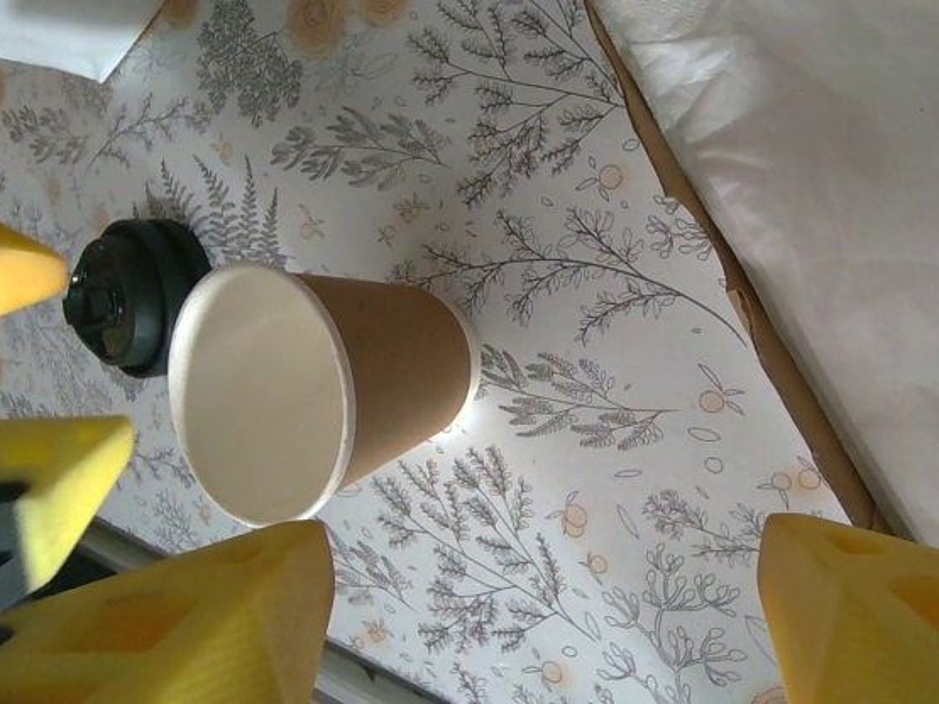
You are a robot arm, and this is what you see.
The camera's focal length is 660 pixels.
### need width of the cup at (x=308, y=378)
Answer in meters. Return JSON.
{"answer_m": 0.103}

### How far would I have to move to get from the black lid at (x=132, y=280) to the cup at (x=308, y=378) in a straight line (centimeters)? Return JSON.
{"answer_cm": 15.8}

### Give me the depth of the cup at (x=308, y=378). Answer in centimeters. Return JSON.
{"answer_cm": 25.0}

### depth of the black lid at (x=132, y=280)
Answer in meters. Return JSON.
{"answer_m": 0.340}

